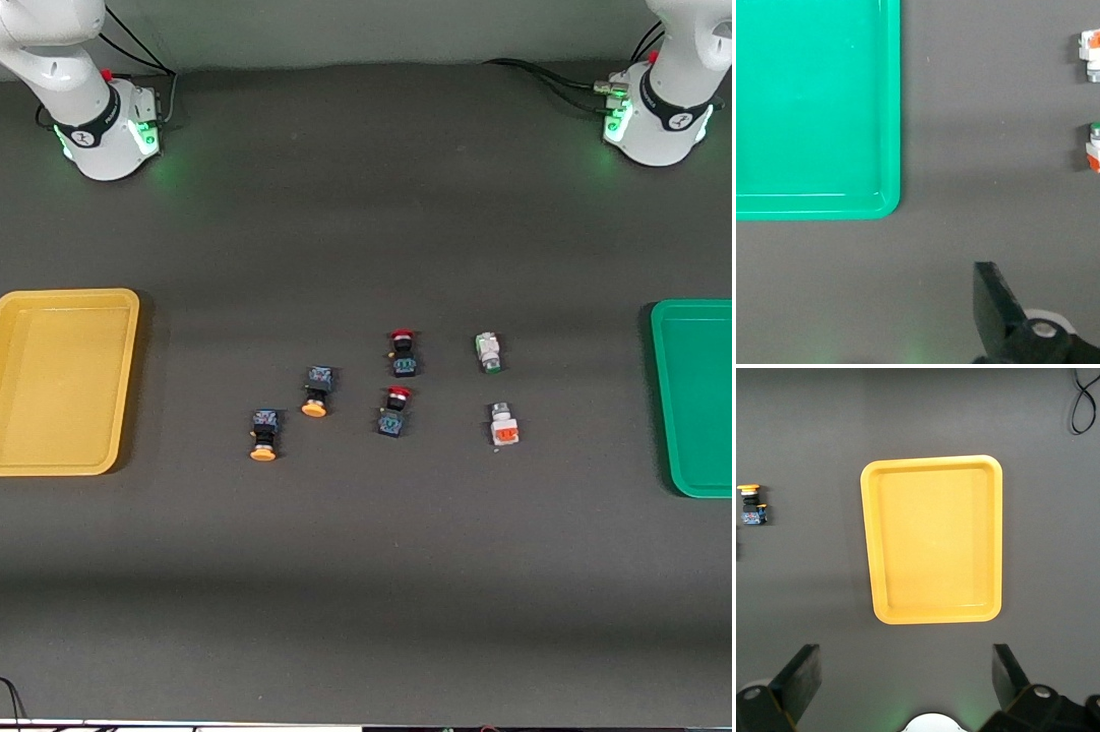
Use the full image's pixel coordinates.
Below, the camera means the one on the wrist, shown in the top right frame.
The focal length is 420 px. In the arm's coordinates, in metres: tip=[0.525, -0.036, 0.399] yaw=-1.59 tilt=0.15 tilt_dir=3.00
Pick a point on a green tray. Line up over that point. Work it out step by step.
Green tray: at (799, 85)
Spot straight below the gripper: (876, 106)
Error right in the picture ≈ -0.099 m
Error up in the picture ≈ 0.029 m
Picture right, in the arm's axes = (cos(yaw), sin(yaw)) = (cos(-1.59), sin(-1.59)) = (-0.019, -1.000)
Picture up, in the arm's axes = (-sin(yaw), cos(yaw)) = (1.000, -0.019)
Move = error right · picture right + error up · picture up = -0.099 · (-0.019, -1.000) + 0.029 · (1.000, -0.019) = (0.031, 0.098) m
New position = tip + move = (0.525, -0.036) + (0.031, 0.098) = (0.556, 0.062) m
Distance to move = √(0.031² + 0.098²) = 0.103 m
Already lined up (within 0.02 m)? 0.103 ≥ 0.02, so no
